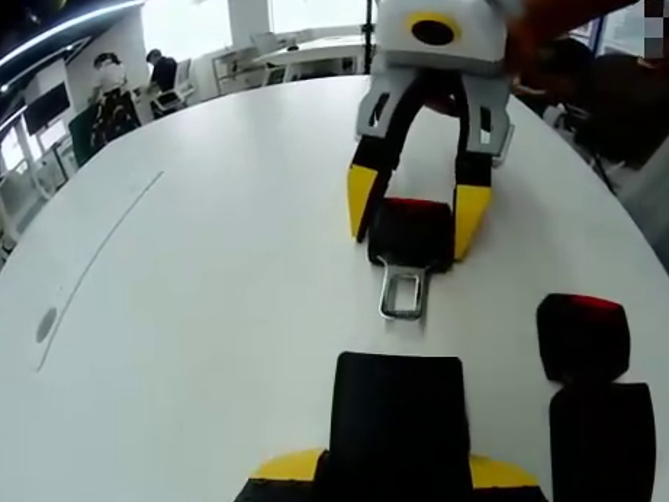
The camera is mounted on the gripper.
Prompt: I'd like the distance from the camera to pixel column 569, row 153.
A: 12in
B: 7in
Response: A

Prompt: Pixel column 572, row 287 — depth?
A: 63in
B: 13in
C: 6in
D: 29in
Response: C

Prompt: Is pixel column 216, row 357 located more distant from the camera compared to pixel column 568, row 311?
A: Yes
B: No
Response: A

